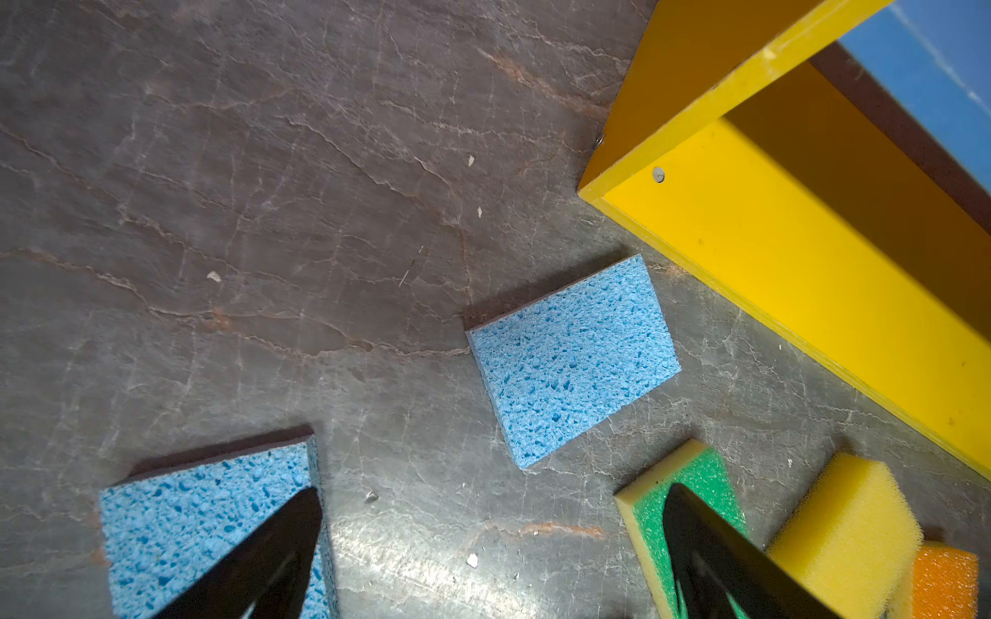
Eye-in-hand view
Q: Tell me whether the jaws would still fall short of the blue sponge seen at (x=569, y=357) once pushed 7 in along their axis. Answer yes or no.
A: No
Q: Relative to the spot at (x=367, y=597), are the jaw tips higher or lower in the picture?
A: Higher
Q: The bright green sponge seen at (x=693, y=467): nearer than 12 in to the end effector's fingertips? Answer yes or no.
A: Yes
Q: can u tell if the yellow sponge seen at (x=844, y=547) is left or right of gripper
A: Right
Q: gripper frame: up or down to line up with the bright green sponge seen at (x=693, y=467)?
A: Down
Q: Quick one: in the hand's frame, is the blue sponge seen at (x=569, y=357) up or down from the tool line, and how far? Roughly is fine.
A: 1 in down
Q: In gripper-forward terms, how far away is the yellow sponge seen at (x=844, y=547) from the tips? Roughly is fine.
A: Roughly 3 in
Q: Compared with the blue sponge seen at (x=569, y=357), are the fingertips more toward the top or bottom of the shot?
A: Bottom
